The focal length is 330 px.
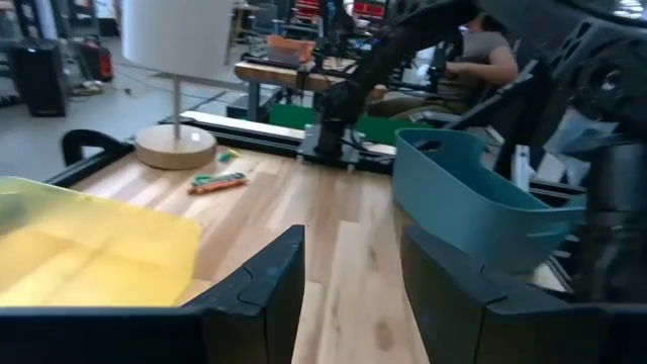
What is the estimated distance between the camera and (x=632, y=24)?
224 millimetres

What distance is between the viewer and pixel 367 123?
5.462 feet

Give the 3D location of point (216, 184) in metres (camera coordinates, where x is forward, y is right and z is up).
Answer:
(0.551, -0.183, 0.000)

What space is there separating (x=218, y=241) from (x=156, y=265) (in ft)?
0.264

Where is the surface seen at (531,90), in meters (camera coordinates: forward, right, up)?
(0.589, 0.374, 0.171)

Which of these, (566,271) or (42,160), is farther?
(42,160)

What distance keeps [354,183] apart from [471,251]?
270 millimetres

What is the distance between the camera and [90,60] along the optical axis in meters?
3.749

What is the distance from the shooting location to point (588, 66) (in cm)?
22.8

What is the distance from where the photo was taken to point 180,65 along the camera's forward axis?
50.7 centimetres

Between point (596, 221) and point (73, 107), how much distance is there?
4.089 meters

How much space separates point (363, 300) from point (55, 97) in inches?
144.01

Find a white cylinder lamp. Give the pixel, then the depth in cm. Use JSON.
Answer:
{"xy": [178, 75], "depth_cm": 56.1}

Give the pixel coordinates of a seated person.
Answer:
[485, 56]

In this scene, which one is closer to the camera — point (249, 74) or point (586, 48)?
point (586, 48)

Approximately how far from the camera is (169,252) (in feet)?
1.221

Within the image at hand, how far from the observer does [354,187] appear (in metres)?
0.628

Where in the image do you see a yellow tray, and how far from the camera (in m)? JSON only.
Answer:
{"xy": [91, 252], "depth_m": 0.379}

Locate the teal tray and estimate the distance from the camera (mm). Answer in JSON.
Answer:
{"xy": [475, 197], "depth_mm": 390}

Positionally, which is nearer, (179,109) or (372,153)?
(179,109)

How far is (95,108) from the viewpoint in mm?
3271
